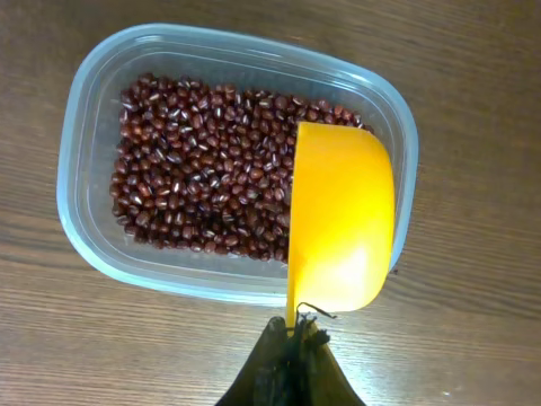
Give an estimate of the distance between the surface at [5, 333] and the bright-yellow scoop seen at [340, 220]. roughly 23.0 centimetres
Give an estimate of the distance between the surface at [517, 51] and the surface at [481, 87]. roughly 4.1 centimetres
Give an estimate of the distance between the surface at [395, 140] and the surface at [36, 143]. roughly 20.6 centimetres
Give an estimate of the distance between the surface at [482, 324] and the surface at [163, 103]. roughly 27.1 centimetres
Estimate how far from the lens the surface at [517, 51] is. roughly 25.9 centimetres
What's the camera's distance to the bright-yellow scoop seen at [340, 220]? roughly 10.4 centimetres
